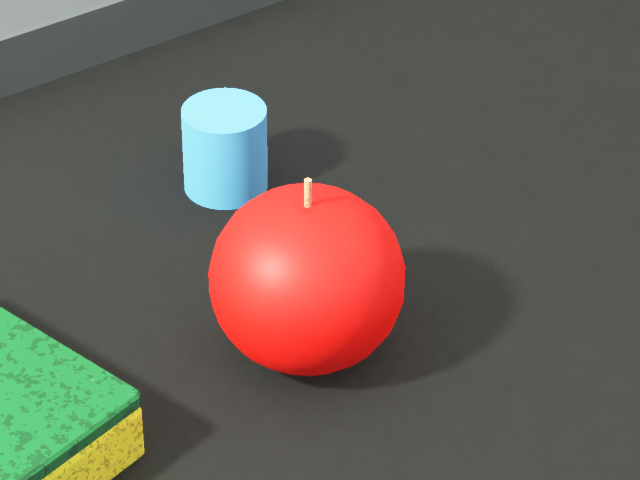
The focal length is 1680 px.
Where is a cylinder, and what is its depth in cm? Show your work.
Pixel: (224, 147)
Opposite edges: (223, 88), (225, 209)
Size in the image = √((225 - 223)² + (209 - 88)²) = 121 px
Actual size ≈ 4.7 cm
Distance from the camera = focal length × actual size / size in the image = 1680 × 4.7 / 121 = 65.3 cm
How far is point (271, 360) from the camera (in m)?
0.547
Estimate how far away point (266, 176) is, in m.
0.653
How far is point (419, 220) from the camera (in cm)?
64.2
